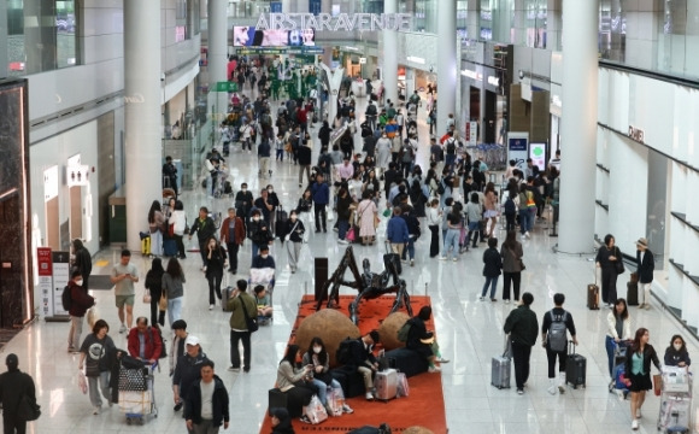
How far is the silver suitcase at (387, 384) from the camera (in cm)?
1601.6
